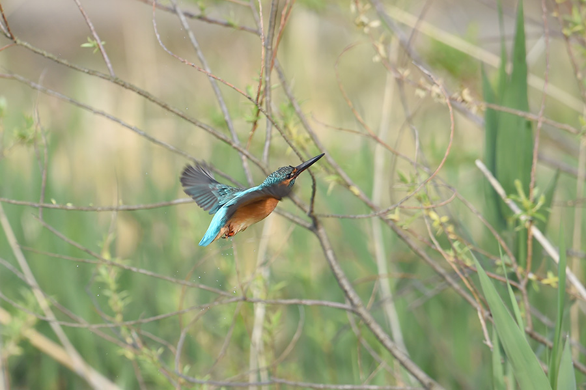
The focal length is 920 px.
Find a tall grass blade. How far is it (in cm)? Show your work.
Location: (491, 153)
Edges: (483, 66), (495, 226)
Apparent size = √((495 − 483)² + (226 − 66)²) = 160 px
Real size ≈ 21.4 cm
Depth = focal length × real size ÷ apparent size = 920 × 21.4 ÷ 160 = 123.0 cm
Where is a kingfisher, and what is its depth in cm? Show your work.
Location: (237, 198)
Edges: (198, 205), (324, 153)
Apparent size = √((324 − 198)² + (205 − 153)²) = 136 px
Real size ≈ 13.7 cm
Depth = focal length × real size ÷ apparent size = 920 × 13.7 ÷ 136 = 92.7 cm
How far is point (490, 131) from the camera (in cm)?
123.2
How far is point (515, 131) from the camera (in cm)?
118.2
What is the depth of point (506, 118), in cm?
118.9
